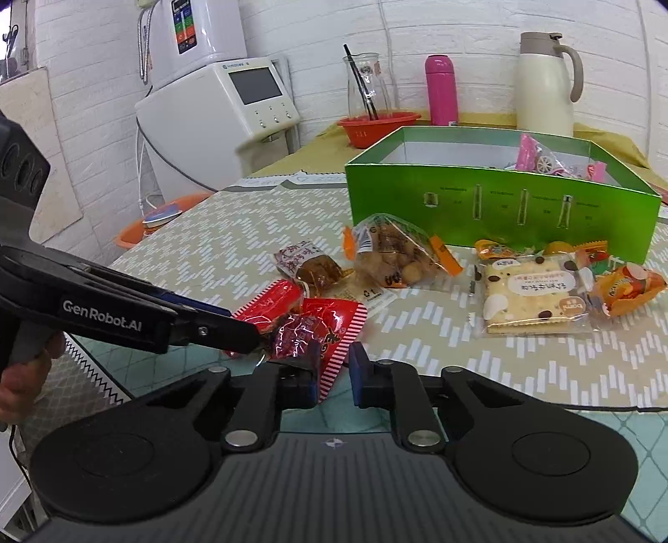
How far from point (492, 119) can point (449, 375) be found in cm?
71.6

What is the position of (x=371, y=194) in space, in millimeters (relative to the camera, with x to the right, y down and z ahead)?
(31, -66, 258)

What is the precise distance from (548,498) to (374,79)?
700mm

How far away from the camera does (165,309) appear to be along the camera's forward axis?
11.3 centimetres

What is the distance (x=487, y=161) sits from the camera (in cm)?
37.2

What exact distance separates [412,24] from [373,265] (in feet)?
2.263

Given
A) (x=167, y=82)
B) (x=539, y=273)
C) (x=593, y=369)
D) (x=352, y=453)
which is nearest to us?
(x=352, y=453)

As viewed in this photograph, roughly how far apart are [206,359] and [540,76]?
68.4cm

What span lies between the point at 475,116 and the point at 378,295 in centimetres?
62.2

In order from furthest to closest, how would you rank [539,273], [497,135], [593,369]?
[497,135] > [539,273] > [593,369]

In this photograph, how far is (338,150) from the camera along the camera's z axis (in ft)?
2.109

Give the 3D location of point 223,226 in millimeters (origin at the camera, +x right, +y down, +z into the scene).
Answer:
(-142, -57, 375)

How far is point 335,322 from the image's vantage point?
0.541 feet

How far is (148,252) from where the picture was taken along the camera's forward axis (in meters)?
0.362

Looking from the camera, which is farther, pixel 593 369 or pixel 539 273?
pixel 539 273

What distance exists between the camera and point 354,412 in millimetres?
142

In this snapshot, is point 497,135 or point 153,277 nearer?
point 153,277

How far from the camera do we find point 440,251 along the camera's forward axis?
197 mm

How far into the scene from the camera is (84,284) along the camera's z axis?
0.285ft

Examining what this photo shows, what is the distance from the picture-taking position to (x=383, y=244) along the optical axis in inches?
7.90

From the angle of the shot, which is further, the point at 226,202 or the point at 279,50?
the point at 279,50

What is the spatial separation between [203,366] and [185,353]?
0.024m

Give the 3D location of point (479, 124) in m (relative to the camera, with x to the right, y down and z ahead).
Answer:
(0.337, -0.344, 0.613)
